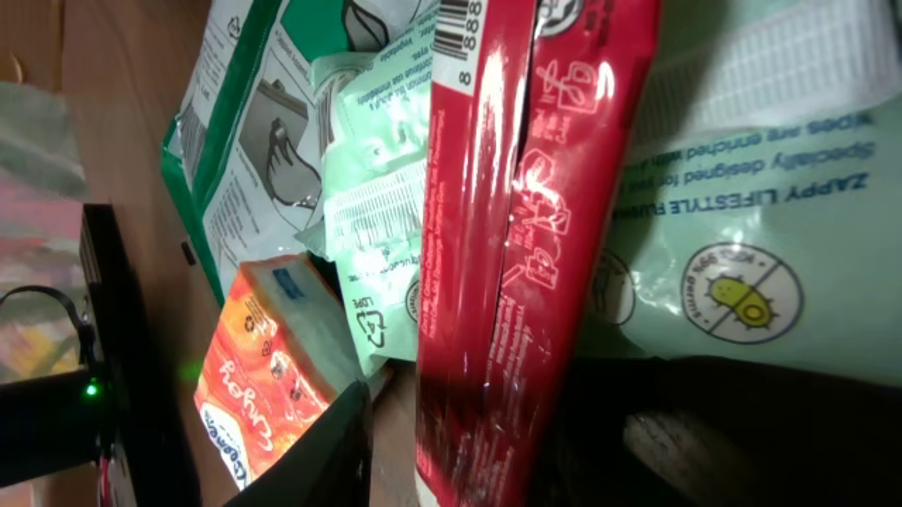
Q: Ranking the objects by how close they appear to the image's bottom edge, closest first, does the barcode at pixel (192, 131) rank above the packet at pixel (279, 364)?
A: no
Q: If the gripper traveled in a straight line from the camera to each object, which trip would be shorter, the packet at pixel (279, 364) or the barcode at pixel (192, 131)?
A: the packet
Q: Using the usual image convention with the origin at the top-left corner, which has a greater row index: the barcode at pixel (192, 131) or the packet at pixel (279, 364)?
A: the packet
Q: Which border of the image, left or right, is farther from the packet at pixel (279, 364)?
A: right
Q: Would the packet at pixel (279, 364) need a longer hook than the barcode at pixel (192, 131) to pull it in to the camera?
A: no
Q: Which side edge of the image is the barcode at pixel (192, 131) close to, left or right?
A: left
